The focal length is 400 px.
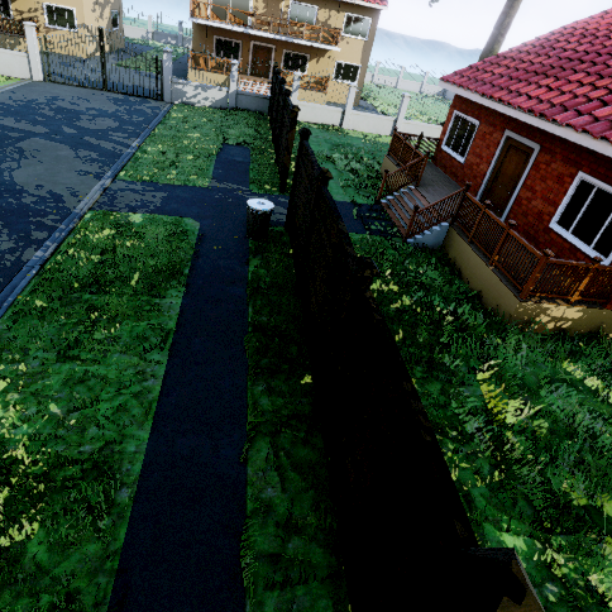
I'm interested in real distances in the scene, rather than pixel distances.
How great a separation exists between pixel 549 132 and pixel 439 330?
6598mm

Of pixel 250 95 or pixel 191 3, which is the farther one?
pixel 191 3

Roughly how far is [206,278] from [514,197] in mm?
8898

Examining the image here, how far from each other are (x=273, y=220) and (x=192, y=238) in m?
2.49

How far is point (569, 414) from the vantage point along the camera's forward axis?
6935 mm

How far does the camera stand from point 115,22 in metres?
32.7

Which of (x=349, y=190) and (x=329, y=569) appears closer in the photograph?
(x=329, y=569)

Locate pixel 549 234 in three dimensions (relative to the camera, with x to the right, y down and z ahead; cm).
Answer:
(607, -181, 1016)

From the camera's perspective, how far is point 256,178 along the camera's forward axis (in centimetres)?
1350

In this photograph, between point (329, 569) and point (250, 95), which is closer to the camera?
point (329, 569)

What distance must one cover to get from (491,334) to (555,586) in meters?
4.65

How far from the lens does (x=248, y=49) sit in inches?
1123

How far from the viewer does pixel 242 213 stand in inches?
441

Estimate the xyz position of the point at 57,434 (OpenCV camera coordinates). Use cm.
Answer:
(-311, 159, 507)

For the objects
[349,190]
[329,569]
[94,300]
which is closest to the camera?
[329,569]

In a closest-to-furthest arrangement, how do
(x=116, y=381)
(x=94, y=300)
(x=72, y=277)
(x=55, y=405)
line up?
1. (x=55, y=405)
2. (x=116, y=381)
3. (x=94, y=300)
4. (x=72, y=277)

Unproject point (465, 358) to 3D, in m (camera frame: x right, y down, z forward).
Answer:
(2.95, 0.95, 7.60)

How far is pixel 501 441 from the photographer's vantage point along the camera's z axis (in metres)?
5.88

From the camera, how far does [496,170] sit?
12.4 metres

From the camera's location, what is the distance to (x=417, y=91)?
48847mm

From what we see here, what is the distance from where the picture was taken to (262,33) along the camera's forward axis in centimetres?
2557

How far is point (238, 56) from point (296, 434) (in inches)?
1220

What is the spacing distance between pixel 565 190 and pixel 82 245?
11.2 metres
